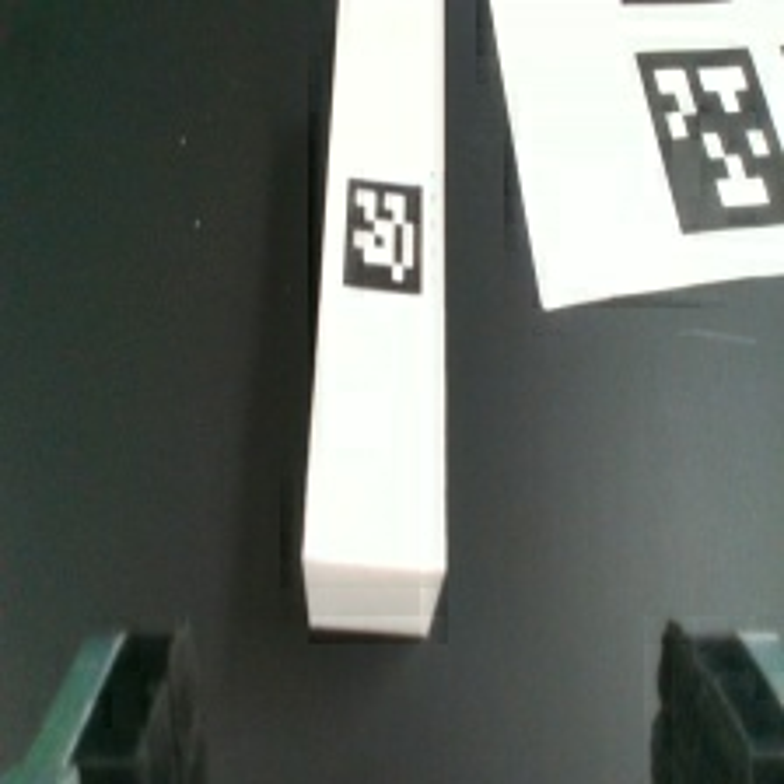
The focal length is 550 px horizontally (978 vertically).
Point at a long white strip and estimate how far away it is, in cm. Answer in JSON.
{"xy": [372, 551], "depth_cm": 11.4}
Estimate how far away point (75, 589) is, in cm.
14.0
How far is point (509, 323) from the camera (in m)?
0.17
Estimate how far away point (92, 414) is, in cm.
15.3
